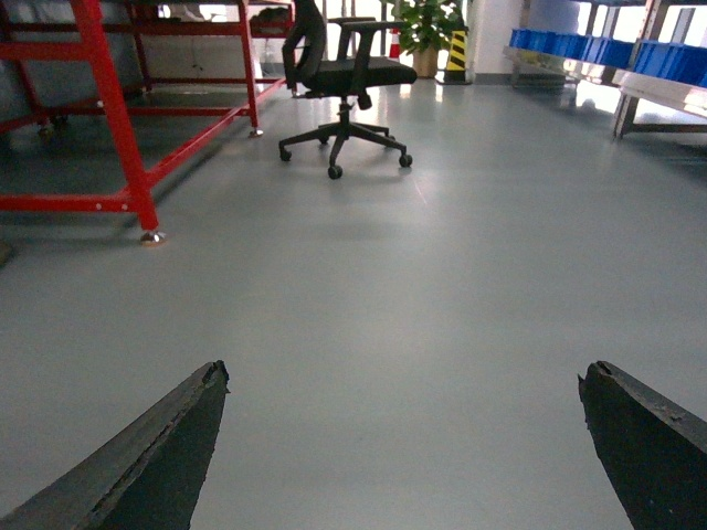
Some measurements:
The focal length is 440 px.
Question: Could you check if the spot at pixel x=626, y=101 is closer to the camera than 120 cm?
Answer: No

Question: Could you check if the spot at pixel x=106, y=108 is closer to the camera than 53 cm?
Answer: No

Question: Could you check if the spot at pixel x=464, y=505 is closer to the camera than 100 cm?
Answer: Yes

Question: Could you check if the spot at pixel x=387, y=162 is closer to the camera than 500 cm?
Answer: Yes

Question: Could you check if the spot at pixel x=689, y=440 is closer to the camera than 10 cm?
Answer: Yes

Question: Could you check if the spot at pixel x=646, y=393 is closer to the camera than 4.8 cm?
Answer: No

